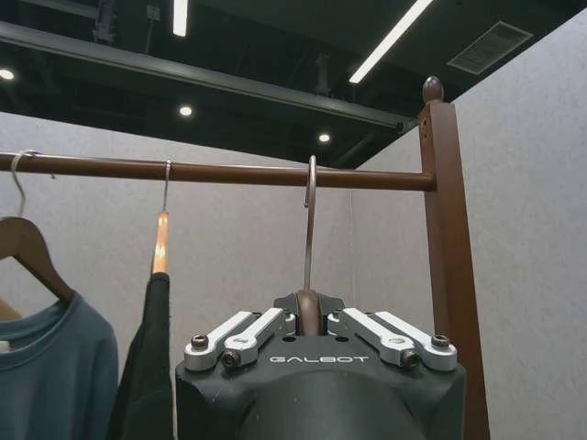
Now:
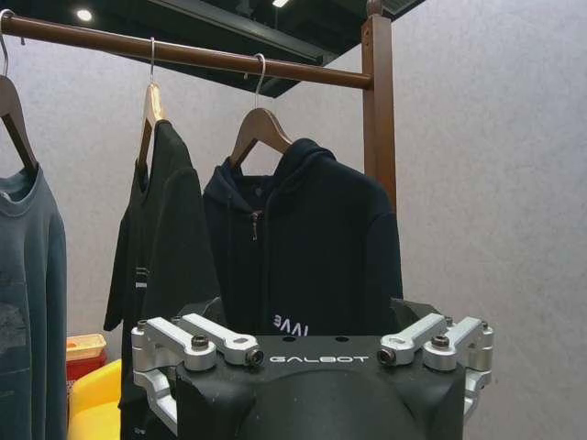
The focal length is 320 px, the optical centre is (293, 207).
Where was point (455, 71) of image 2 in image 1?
[561, 134]
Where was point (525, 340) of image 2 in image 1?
out of view
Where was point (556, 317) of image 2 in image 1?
out of view
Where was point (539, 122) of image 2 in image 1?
out of view
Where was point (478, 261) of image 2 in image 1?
out of view
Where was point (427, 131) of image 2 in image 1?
[531, 207]
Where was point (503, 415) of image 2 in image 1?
out of view
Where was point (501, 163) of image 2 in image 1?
out of view
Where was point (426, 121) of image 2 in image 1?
[527, 194]
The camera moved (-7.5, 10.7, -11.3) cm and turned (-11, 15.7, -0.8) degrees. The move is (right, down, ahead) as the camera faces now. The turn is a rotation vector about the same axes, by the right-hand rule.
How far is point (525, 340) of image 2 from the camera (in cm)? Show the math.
Match in image 1: out of view, so can't triangulate
Depth ≈ 100.3 cm
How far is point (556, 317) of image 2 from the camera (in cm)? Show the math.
Match in image 1: out of view, so can't triangulate
Depth ≈ 93.6 cm
